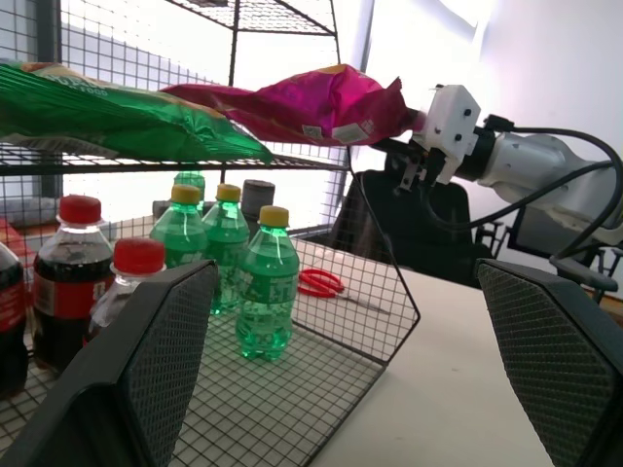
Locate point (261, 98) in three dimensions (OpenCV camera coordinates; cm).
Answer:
(-3.7, -10.5, 28.8)

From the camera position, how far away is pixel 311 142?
0.308 metres

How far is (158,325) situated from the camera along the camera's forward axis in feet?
0.220

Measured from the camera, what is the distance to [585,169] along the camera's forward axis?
32.2 cm

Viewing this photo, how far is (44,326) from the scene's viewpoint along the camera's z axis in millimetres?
295

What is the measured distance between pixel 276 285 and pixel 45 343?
0.642 ft

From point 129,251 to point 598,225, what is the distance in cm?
36.5

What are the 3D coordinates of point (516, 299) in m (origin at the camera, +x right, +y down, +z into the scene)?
(0.046, 0.014, 0.084)

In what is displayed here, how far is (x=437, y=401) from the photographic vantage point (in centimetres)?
38.2

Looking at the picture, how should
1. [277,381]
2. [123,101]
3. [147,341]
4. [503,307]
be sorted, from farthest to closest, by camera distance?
[277,381], [123,101], [503,307], [147,341]

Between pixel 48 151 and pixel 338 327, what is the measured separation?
0.385 m

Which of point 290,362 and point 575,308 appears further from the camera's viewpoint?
point 290,362

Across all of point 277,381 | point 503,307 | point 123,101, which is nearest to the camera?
point 503,307

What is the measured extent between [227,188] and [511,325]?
0.386 meters

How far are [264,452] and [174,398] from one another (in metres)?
0.249

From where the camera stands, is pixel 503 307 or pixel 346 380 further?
pixel 346 380

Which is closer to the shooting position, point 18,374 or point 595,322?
point 595,322

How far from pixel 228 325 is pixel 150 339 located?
1.314 feet

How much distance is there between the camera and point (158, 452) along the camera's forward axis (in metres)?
0.066

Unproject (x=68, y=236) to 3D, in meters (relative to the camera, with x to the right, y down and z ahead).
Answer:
(-0.186, 0.000, 0.290)

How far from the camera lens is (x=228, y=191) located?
17.18 inches

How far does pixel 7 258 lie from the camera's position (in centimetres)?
25.9

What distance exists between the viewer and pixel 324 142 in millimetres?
303
